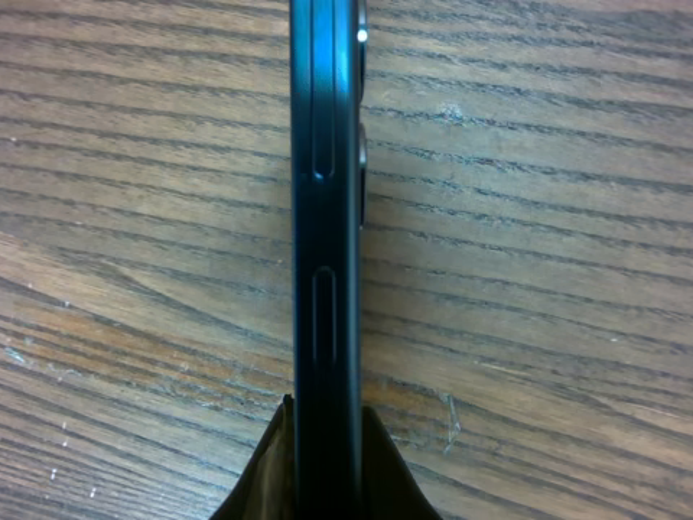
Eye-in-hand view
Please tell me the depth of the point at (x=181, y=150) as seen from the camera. The point at (x=181, y=150) has a depth from the camera of 127 mm.
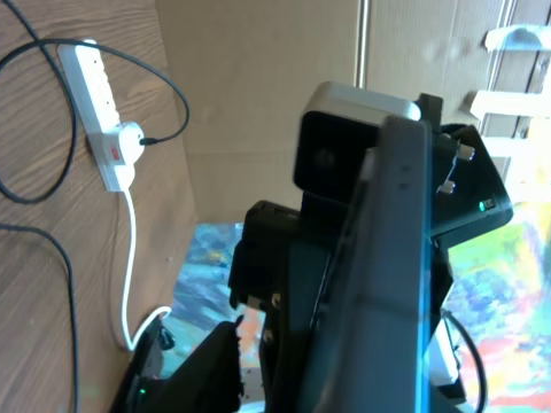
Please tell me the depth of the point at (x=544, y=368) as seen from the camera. The point at (x=544, y=368) has a depth from the camera of 1416 mm.
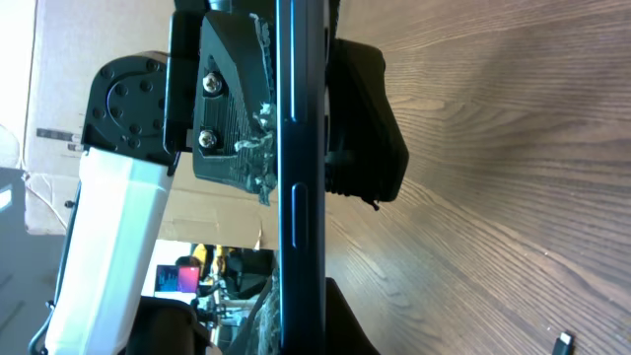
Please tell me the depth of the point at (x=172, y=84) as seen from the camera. The point at (x=172, y=84) has a depth from the camera of 135 mm.
